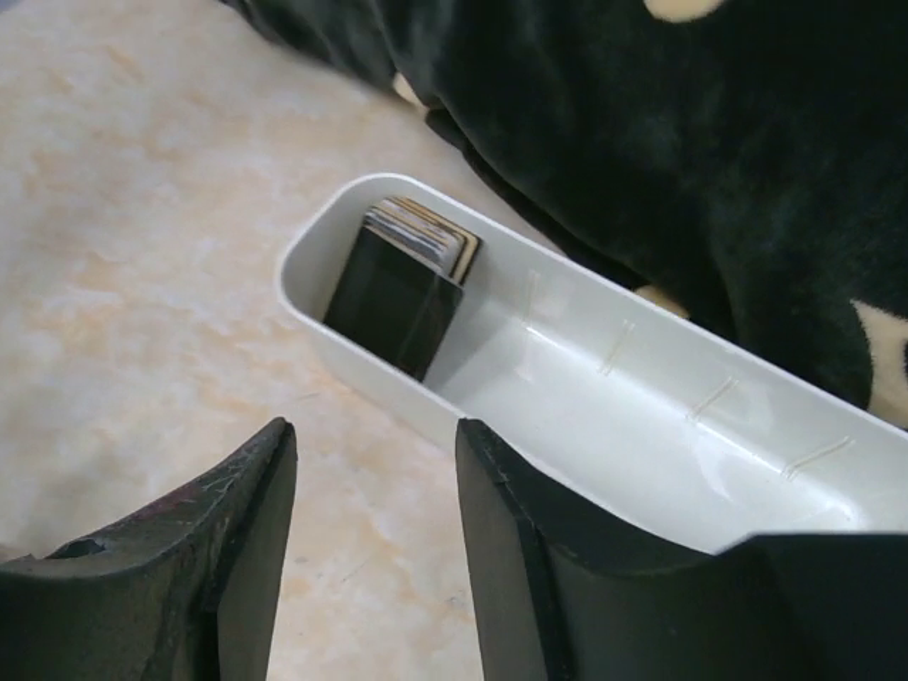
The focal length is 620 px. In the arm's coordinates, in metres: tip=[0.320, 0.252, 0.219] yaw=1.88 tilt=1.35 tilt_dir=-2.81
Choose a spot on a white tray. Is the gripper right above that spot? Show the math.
White tray: at (644, 426)
Going straight down, the gripper lands at: (415, 559)
Offset right in the picture ≈ 0.133 m
Offset up in the picture ≈ 0.070 m
Picture right, in the arm's axes = (cos(yaw), sin(yaw)) = (cos(1.88), sin(1.88)) = (-0.304, 0.953)
Picture up, in the arm's axes = (-sin(yaw), cos(yaw)) = (-0.953, -0.304)
Move = offset right * picture right + offset up * picture up = 0.133 * (-0.304, 0.953) + 0.070 * (-0.953, -0.304) = (-0.107, 0.105) m
Goal = tip + move = (0.320, 0.252) + (-0.107, 0.105) = (0.213, 0.357) m
Length of the move = sqrt((-0.107)^2 + 0.105^2) = 0.150 m
Lined up (within 0.02 m)? 0.150 >= 0.02, so no
